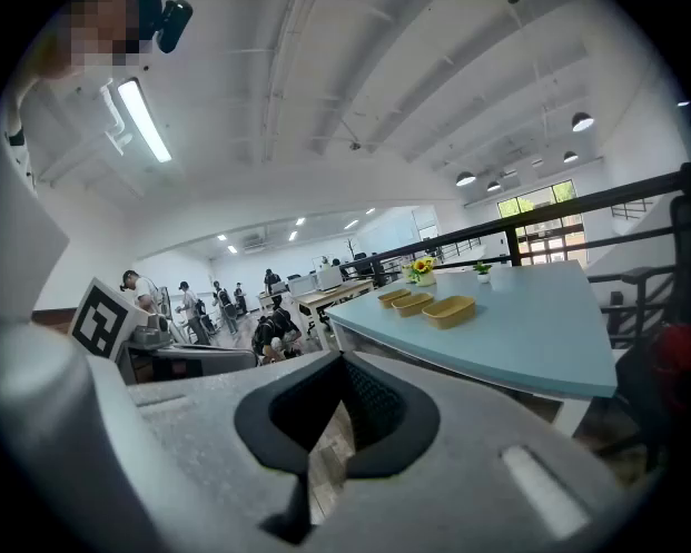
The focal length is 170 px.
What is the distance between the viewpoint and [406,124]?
9.217 ft

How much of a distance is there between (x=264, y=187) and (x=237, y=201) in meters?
0.567

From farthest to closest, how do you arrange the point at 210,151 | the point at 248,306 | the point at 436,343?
the point at 248,306, the point at 210,151, the point at 436,343

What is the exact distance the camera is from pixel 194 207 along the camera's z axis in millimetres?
2223

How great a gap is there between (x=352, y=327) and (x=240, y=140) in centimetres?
327.1

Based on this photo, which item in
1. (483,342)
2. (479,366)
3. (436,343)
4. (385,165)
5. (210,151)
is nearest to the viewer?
(479,366)

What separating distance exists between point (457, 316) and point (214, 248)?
609.5 cm

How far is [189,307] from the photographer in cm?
312.3

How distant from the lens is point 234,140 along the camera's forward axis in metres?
2.008

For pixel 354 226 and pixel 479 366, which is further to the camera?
pixel 354 226

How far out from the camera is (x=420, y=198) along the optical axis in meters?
4.337

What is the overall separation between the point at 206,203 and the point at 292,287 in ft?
7.249

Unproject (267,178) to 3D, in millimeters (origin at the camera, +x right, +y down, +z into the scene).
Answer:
(-1498, -1875, 2803)

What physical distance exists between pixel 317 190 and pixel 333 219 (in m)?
1.892

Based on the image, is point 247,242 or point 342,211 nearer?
point 342,211

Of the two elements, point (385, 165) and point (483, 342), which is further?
point (385, 165)

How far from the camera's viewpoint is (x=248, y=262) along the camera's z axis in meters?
4.978

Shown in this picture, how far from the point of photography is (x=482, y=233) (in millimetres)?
878

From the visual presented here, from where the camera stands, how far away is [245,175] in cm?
263.0

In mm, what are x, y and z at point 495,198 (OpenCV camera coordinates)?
(5053, -2578, 4257)

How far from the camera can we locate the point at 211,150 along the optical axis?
1.981m

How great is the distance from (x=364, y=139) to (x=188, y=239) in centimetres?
400.3

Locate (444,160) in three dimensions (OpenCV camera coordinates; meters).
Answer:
(2.914, -3.376, 3.947)
